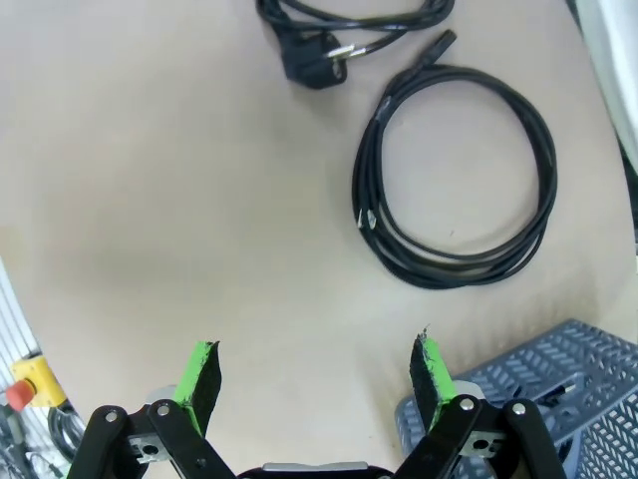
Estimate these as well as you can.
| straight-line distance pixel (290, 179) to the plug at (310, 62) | 8.3cm. |
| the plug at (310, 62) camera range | 21.2cm. |
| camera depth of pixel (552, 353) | 24.4cm. |
